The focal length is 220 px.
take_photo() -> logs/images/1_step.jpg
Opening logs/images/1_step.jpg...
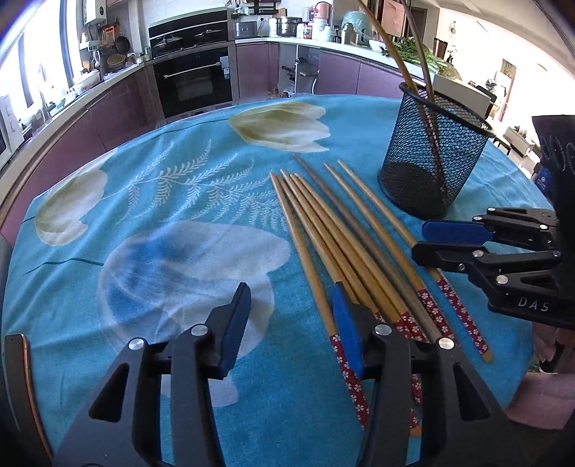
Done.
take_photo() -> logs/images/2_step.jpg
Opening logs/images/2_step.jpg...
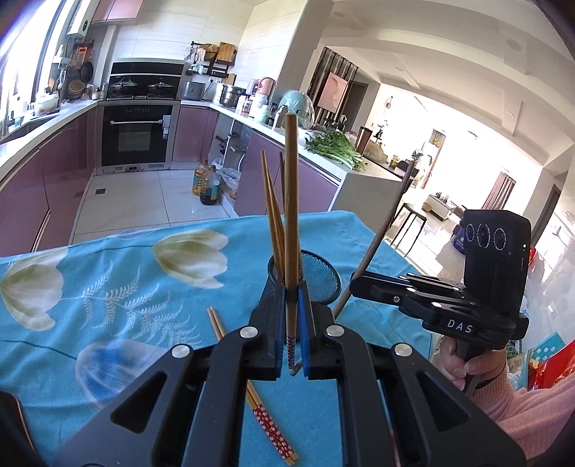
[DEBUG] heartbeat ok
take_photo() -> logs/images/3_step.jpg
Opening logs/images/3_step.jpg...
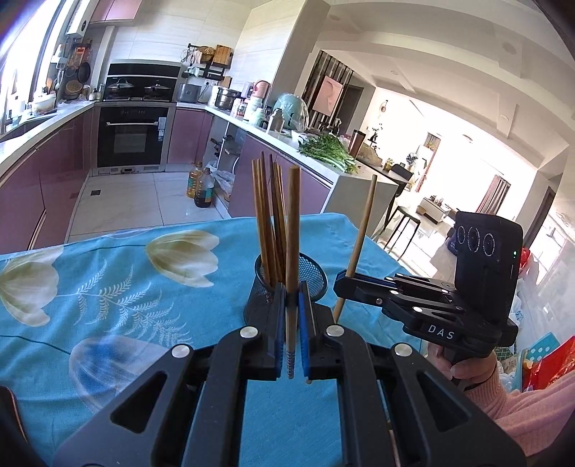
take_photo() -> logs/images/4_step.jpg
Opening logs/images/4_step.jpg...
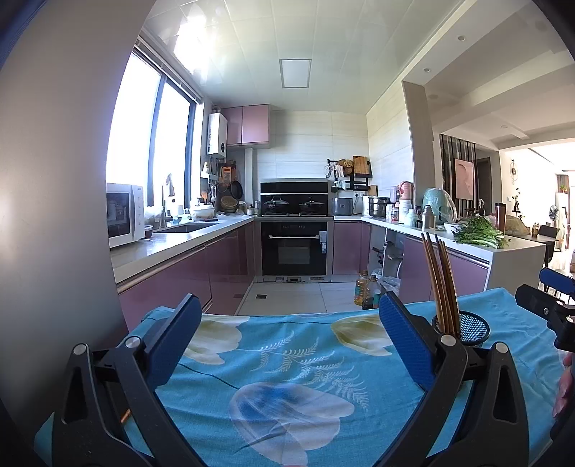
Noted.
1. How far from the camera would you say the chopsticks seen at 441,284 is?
~249 millimetres
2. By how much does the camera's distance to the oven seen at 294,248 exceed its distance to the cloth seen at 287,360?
~2264 millimetres
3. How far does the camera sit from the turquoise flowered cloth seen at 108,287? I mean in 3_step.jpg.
~221 millimetres
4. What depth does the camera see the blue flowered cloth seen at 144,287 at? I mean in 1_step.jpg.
~124 millimetres
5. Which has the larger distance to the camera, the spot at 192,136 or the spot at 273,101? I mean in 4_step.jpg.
the spot at 273,101
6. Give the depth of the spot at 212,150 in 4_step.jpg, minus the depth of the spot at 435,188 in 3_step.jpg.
-2484 millimetres
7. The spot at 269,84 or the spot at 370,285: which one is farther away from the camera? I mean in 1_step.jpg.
the spot at 269,84
